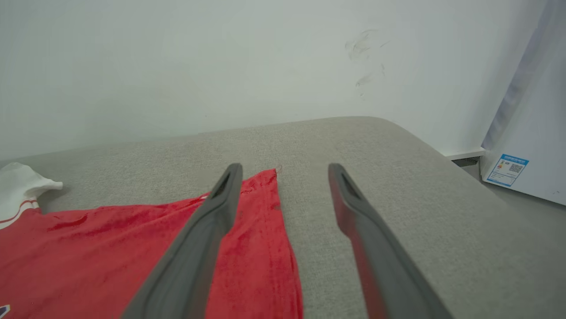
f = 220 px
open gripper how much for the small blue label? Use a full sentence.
The breadth of the small blue label is about 76 mm.
